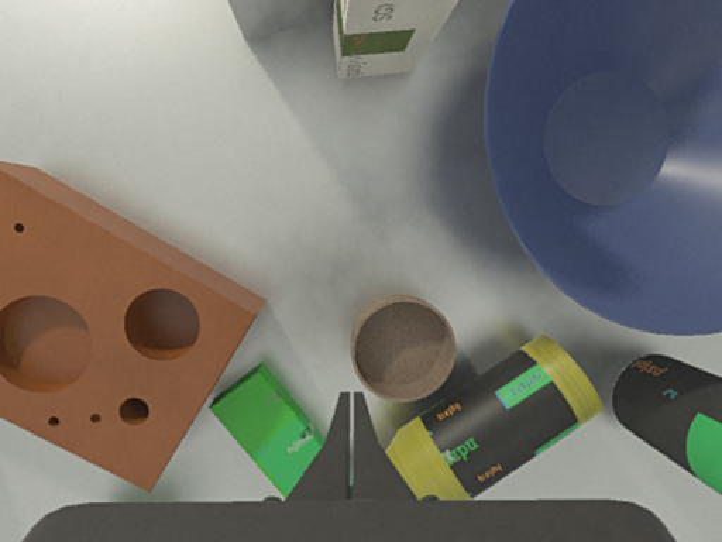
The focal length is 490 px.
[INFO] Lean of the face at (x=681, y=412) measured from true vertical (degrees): 0
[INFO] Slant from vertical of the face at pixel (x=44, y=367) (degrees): 90
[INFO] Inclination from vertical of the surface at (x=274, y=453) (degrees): 90
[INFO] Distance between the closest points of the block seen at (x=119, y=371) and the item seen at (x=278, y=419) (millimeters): 3
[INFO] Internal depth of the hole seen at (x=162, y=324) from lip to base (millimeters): 23
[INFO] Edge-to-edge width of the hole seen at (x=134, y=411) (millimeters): 14
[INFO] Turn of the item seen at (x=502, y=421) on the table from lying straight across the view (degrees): 33
